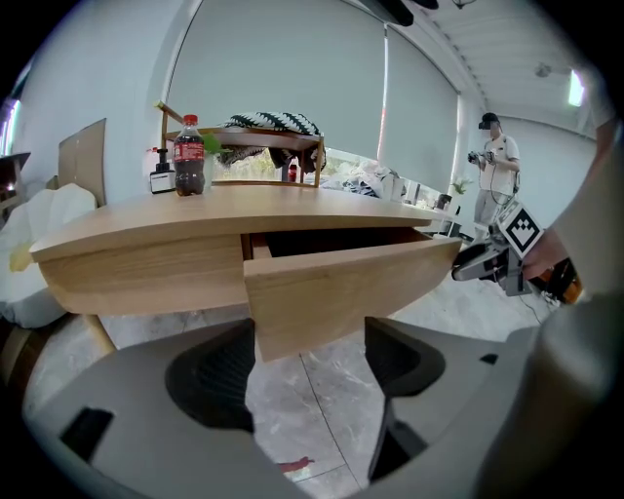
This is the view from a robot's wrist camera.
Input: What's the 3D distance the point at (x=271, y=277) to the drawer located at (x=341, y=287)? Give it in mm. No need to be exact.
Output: 50 mm
